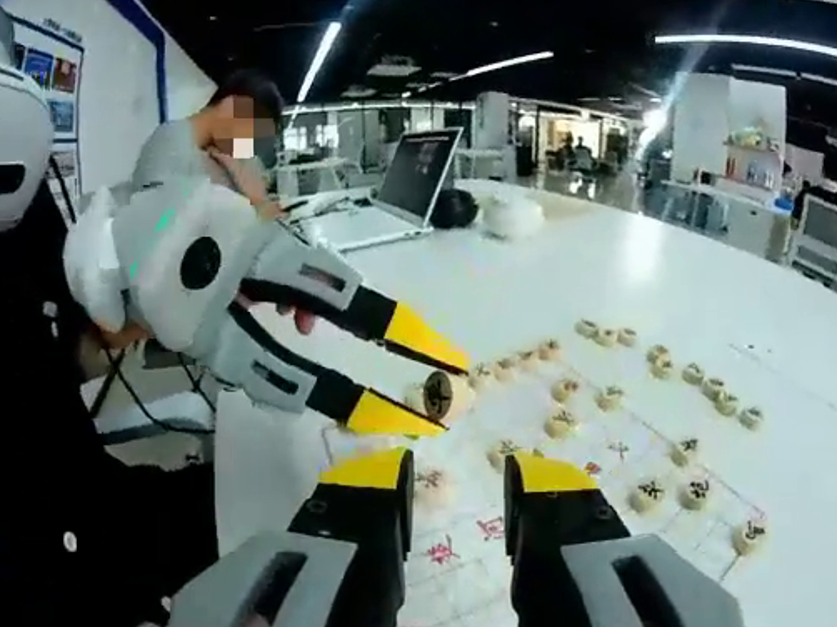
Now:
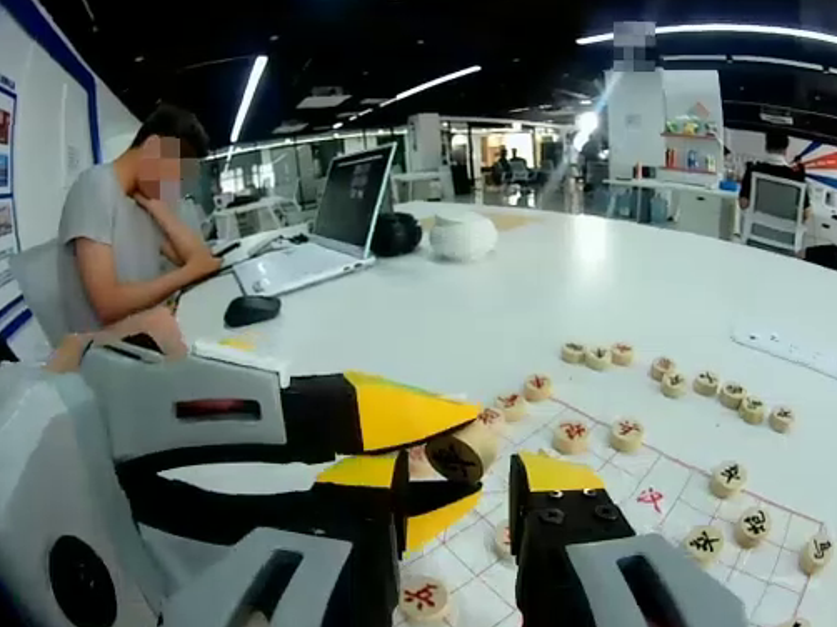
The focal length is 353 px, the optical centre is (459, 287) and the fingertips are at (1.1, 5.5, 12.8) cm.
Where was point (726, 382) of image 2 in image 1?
[710, 376]
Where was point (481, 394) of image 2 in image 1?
[504, 347]
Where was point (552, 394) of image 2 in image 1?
[560, 356]
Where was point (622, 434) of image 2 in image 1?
[608, 395]
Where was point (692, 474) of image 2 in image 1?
[657, 439]
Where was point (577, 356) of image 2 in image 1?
[590, 331]
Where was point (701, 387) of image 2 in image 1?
[688, 376]
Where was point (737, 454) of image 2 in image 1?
[702, 433]
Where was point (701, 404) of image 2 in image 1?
[683, 388]
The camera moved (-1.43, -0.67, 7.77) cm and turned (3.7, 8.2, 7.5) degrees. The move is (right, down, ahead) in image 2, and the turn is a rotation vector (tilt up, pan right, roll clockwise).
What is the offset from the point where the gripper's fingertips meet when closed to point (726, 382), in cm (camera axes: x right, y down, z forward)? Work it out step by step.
Match in image 1: (710, 376)
Lens distortion: too large to triangulate
Estimated depth ~ 24.7 cm
Right of the camera ~ 24.6 cm
Down from the camera ~ 8.8 cm
Offset = (right, down, depth) - fingertips = (24.6, 8.8, 24.7) - (1.1, 5.5, 12.8) = (23.5, 3.3, 11.9) cm
Between the fingers? no
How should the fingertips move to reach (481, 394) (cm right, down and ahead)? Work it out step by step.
Match in image 1: (504, 347)
Lens distortion: too large to triangulate
Estimated depth ~ 30.2 cm
Right of the camera ~ 1.9 cm
Down from the camera ~ 9.5 cm
Offset = (right, down, depth) - fingertips = (1.9, 9.5, 30.2) - (1.1, 5.5, 12.8) = (0.8, 4.0, 17.4) cm
Between the fingers? no
